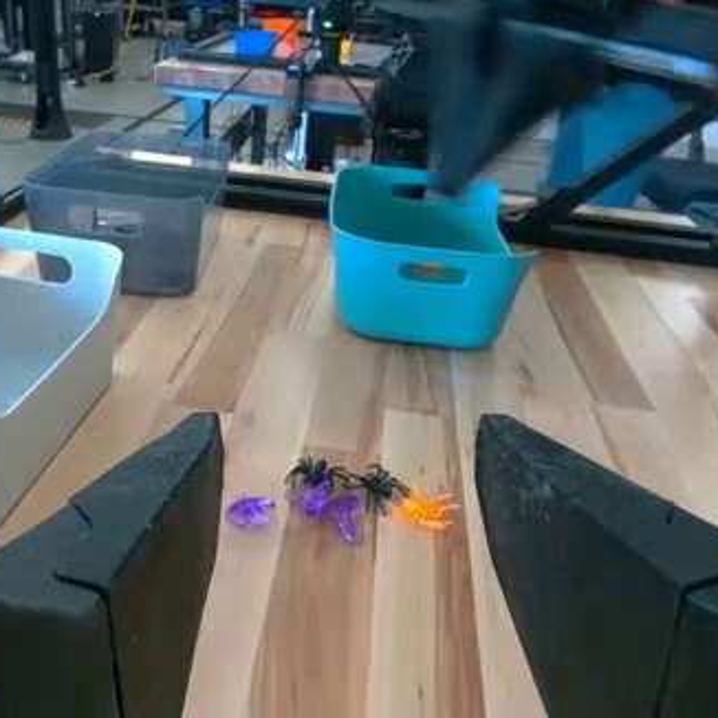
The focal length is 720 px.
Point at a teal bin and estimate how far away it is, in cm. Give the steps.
Position in the image: (430, 274)
Endpoints: (336, 247), (527, 269)
Apparent size = √((527 − 336)² + (269 − 247)²) = 192 px
Actual size ≈ 12.7 cm
Distance = focal length × actual size ÷ apparent size = 720 × 12.7 ÷ 192 = 47.6 cm
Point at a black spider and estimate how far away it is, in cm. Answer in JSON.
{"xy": [377, 483], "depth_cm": 37.3}
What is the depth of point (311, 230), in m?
0.725
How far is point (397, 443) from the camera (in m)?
0.410
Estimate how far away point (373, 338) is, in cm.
52.3
